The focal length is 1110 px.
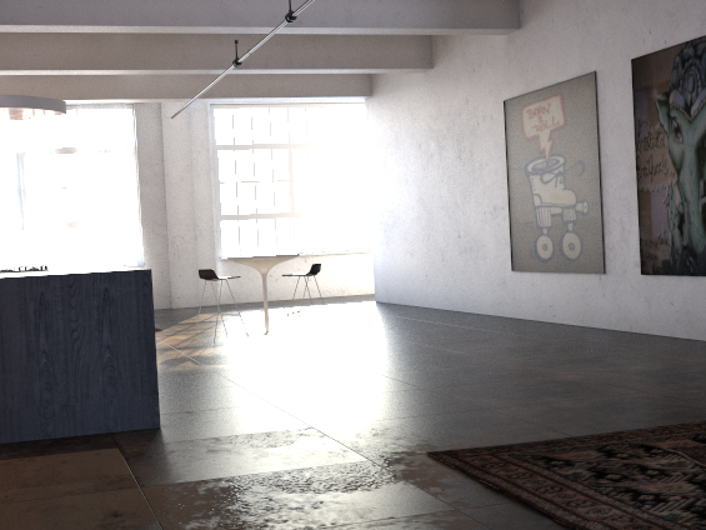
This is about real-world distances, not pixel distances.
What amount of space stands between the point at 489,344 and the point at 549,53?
375 centimetres

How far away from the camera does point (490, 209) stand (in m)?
14.2

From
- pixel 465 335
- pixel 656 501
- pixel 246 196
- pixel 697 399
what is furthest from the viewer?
pixel 246 196

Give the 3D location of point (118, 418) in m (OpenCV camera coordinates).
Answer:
(-1.40, 0.92, 6.64)

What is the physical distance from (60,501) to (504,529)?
2009mm

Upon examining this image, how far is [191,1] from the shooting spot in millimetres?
11990

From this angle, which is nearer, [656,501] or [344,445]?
[656,501]

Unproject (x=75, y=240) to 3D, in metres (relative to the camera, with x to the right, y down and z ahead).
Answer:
(-4.99, -0.44, 20.01)

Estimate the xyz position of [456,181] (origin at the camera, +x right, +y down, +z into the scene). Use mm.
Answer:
(1433, -1148, 15273)

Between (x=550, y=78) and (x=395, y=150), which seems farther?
(x=395, y=150)

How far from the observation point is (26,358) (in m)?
6.49

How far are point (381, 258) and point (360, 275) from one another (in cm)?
307

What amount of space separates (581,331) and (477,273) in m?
3.46

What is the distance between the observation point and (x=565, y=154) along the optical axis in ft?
40.1

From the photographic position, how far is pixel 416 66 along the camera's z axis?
15.8 m

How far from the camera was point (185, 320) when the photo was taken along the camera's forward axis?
54.6 ft

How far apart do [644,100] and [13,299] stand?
21.6 ft

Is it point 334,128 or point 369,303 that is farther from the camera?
point 334,128

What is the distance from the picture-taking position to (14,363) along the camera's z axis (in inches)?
255

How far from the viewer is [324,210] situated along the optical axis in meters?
21.5

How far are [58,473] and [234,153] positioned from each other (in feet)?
52.1

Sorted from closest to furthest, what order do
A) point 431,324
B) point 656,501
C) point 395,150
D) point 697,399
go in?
point 656,501, point 697,399, point 431,324, point 395,150

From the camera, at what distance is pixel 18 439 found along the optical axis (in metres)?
6.48
